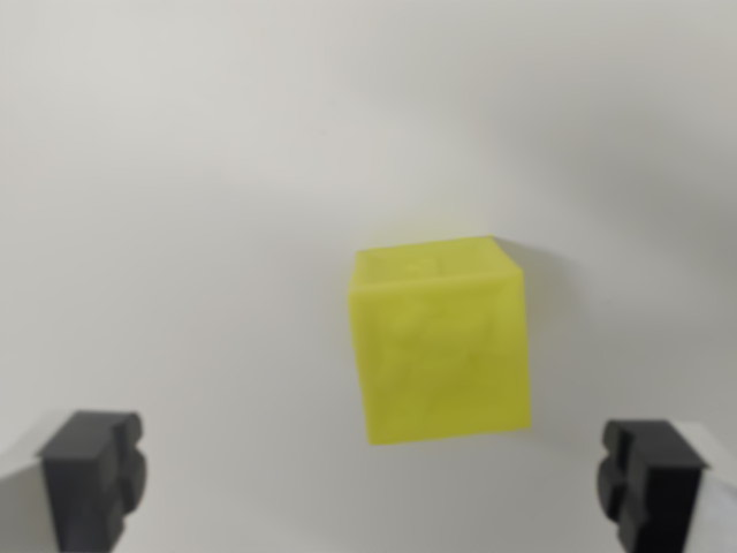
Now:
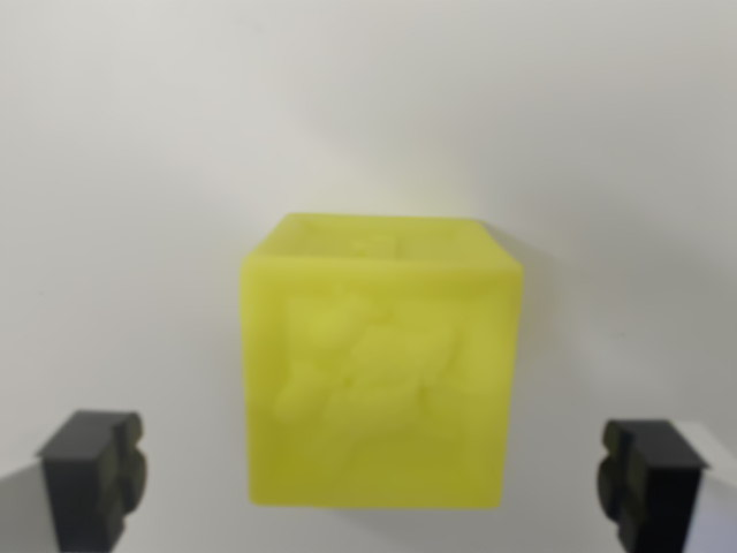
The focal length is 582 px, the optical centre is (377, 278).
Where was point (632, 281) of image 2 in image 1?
[610, 261]
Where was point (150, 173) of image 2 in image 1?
[261, 236]
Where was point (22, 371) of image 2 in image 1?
[185, 387]
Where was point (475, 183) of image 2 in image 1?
[487, 209]
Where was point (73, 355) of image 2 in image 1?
[220, 370]
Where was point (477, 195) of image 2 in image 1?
[489, 217]
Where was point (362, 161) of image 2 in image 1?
[405, 206]
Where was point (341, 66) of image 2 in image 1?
[383, 144]
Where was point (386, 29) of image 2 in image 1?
[411, 116]
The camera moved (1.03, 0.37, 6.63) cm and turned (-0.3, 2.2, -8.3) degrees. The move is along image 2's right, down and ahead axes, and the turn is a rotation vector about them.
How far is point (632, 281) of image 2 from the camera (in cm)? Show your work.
In image 1: (610, 261)
Lens distortion: small
Without the rotation = (610, 261) rotated by (0.3, -2.2, 8.3) degrees = (585, 290)
Disparity in x = 585 − 632 = -47 px
Pixels from centre = 585 − 377 = 208 px
Depth = (focal length × move right − pixels from centre × move ahead) / disparity = (582 × 1.03 − 208 × 6.63) / (-47) = (599.46 − 1379.04) / (-47) = -779.58 / (-47) = 16.6 cm
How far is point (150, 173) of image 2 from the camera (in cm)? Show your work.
In image 1: (261, 236)
Lens distortion: small
Without the rotation = (261, 236) rotated by (0.3, -2.2, 8.3) degrees = (245, 215)
Disparity in x = 245 − 150 = 95 px
Pixels from centre = 245 − 377 = -132 px
Depth = (focal length × move right − pixels from centre × move ahead) / disparity = (582 × 1.03 − (-132) × 6.63) / 95 = (599.46 − (-875.16)) / 95 = 1474.62 / 95 = 15.5 cm
